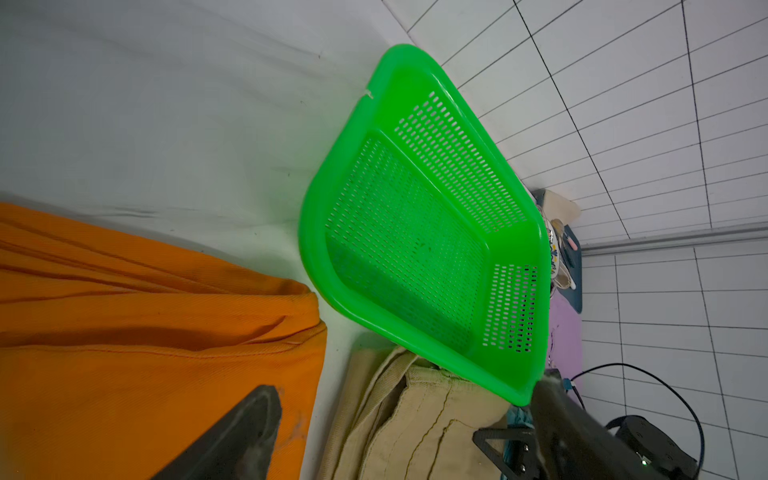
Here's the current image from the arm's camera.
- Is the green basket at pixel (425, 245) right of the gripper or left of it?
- Going by the photo, right.
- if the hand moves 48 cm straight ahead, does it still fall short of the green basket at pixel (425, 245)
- nope
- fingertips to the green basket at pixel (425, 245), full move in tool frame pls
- It's 5.3 cm to the right, 9.1 cm down and 27.1 cm forward in the gripper's frame.
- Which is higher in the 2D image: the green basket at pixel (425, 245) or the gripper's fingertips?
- In the 2D image, the green basket at pixel (425, 245) appears higher than the gripper's fingertips.
